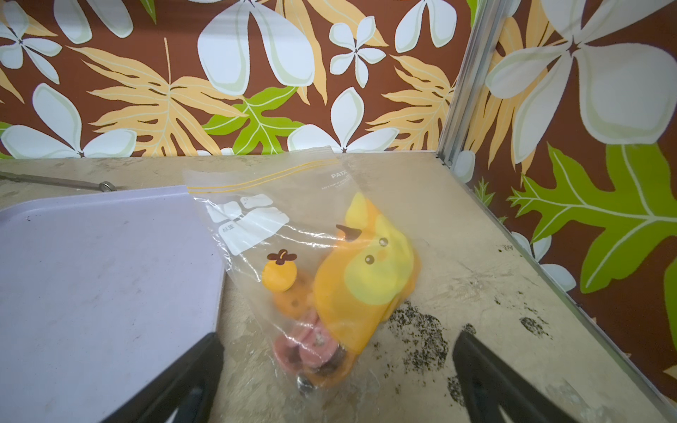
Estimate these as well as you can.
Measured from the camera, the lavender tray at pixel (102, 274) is 23.3 cm away.
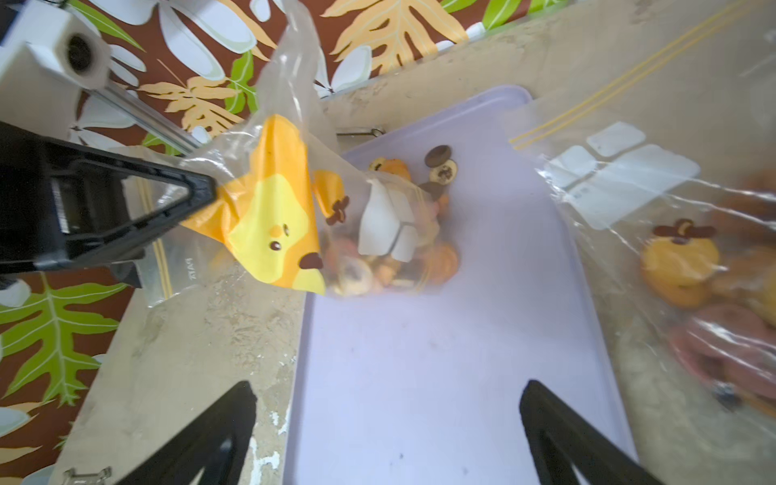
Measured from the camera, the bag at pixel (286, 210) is 16.1 cm away.
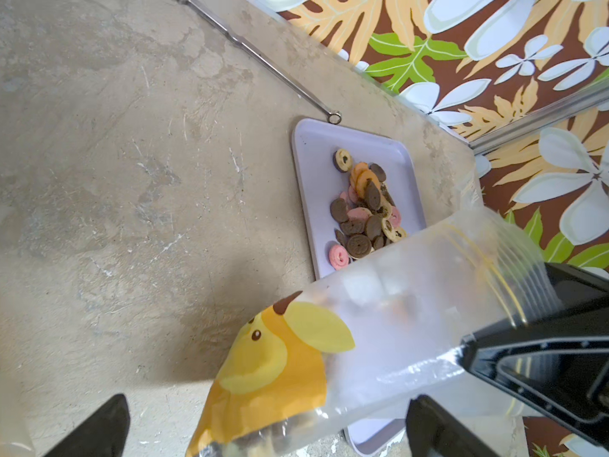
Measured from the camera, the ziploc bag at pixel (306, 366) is 16.3 cm away.
